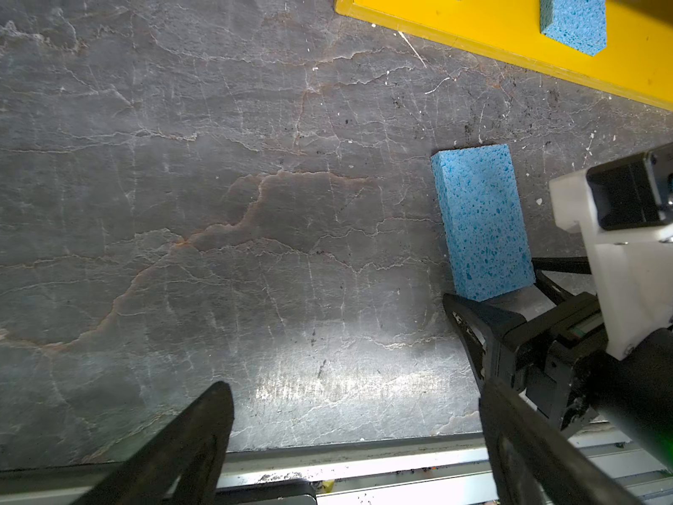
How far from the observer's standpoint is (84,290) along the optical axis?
17.8cm

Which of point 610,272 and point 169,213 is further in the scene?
point 169,213

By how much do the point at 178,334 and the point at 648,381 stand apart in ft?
0.830

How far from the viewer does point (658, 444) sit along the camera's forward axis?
0.120 metres

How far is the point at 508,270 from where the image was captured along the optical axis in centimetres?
22.9

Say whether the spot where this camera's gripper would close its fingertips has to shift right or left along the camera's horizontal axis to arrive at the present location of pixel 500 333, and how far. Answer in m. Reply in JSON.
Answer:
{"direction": "right", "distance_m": 0.088}

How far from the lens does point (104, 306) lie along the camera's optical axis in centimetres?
18.0

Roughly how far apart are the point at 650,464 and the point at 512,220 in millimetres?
289

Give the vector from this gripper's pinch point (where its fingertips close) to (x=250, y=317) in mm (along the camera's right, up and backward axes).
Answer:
(-64, 6, -101)

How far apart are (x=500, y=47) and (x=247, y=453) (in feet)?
1.227

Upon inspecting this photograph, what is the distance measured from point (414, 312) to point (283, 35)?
22.5cm

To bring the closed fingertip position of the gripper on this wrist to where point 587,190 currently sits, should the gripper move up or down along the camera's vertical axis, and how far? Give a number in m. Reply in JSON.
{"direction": "up", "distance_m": 0.075}

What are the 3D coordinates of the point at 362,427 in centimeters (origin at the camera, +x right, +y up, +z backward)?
(2.0, -11.9, -20.9)

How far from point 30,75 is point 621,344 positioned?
14.02 inches

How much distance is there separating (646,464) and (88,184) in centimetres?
53.1

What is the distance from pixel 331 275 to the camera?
211 millimetres

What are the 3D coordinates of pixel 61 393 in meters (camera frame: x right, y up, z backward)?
(-0.153, -0.073, -0.173)

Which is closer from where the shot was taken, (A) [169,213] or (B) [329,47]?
(A) [169,213]

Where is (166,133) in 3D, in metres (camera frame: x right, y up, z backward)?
(-0.111, 0.074, -0.192)

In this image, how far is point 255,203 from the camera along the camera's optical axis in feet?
0.663

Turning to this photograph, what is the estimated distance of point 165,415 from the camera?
0.183 metres

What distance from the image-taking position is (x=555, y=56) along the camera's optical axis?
0.264 m

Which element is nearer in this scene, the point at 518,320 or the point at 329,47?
the point at 518,320

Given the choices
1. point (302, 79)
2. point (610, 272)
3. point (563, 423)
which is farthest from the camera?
point (302, 79)

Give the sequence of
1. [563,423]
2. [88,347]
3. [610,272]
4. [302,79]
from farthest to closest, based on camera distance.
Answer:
[302,79], [88,347], [563,423], [610,272]

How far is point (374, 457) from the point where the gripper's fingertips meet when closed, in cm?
14.6

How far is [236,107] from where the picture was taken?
0.203 metres
